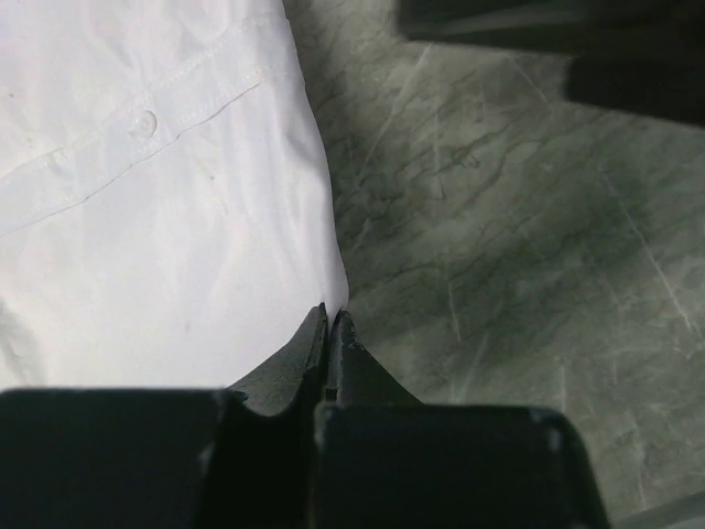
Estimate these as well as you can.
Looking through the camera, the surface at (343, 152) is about 21cm away.
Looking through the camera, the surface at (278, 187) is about 19cm away.
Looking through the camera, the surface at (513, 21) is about 8cm away.
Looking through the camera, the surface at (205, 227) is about 21cm away.
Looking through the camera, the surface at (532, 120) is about 20cm away.
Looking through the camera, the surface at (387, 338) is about 22cm away.
